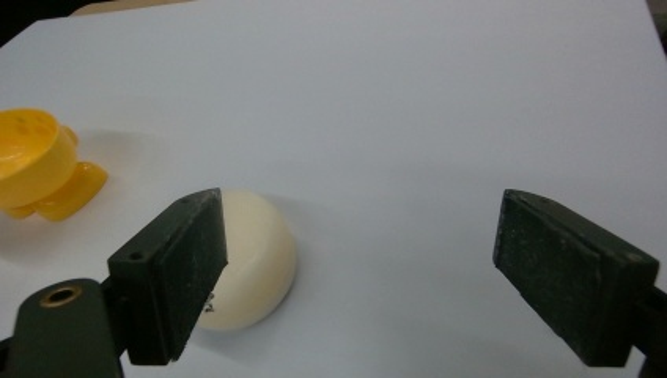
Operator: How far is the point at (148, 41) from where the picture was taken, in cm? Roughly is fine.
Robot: Maybe 42 centimetres.
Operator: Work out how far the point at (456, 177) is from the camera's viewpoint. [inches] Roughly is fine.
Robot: Approximately 7 inches.
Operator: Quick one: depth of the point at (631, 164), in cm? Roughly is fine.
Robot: It's 17 centimetres away.
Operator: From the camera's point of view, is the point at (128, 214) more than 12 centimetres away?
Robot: Yes
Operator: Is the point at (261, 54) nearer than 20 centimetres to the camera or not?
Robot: No
